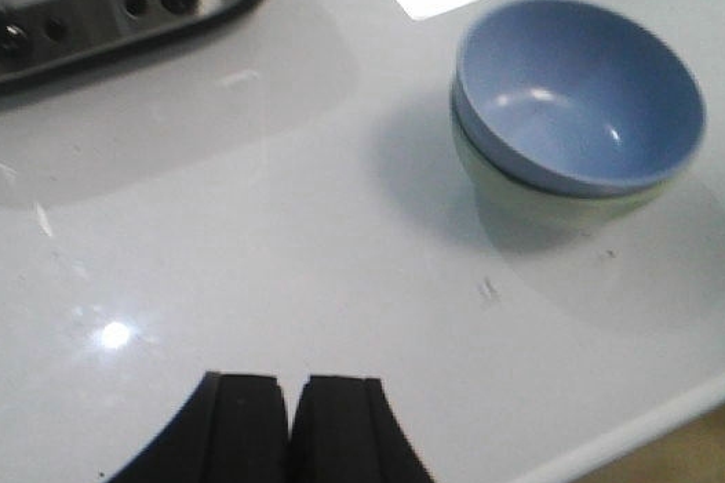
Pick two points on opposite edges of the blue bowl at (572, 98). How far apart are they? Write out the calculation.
Real span ≈ 13.2 cm
Edge pixels: (458, 60), (699, 141)
Span in the image = √((699 − 458)² + (141 − 60)²) = 254 px
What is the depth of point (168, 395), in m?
0.359
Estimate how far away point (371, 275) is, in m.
0.393
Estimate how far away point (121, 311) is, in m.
0.388
